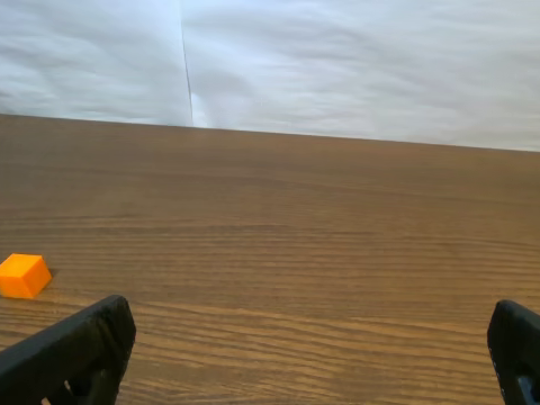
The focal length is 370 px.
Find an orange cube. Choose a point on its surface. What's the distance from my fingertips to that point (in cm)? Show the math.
Where the fingertips would meet: at (311, 319), depth ≈ 9.9 cm
Orange cube: at (20, 276), depth ≈ 30.0 cm
Ahead = object depth - fingertip depth = 30.0 - 9.9 = 20.1 cm
Right of the fingertips ≈ -23.8 cm
Down from the fingertips ≈ 2.7 cm
Straight-line distance = sqrt(ahead^2 + right^2 + down^2) = sqrt(20.1^2 + (-23.8)^2 + 2.7^2) = 31.3 cm
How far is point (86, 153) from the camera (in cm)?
54.1
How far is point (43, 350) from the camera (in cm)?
7.0
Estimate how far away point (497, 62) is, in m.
0.558
